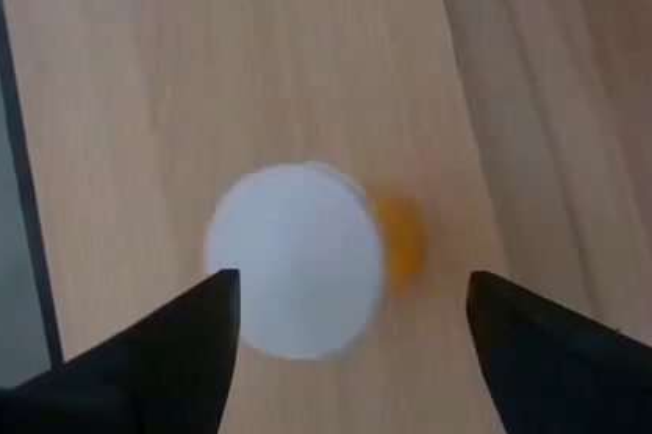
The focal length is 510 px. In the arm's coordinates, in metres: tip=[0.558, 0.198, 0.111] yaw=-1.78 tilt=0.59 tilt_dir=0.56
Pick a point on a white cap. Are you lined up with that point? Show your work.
White cap: at (293, 230)
Going straight down, the gripper lands at: (366, 298)
Offset right in the picture ≈ -0.014 m
Offset up in the picture ≈ 0.015 m
Picture right, in the arm's axes = (cos(yaw), sin(yaw)) = (cos(-1.78), sin(-1.78)) = (-0.208, -0.978)
Picture up, in the arm's axes = (-sin(yaw), cos(yaw)) = (0.978, -0.208)
Move = offset right × picture right + offset up × picture up = -0.014 × (-0.208, -0.978) + 0.015 × (0.978, -0.208) = (0.018, 0.011) m
New position = tip + move = (0.558, 0.198) + (0.018, 0.011) = (0.576, 0.209) m
Distance to move = √(0.018² + 0.011²) = 0.021 m
Lined up (within 0.02 m)? 0.021 ≥ 0.02, so no
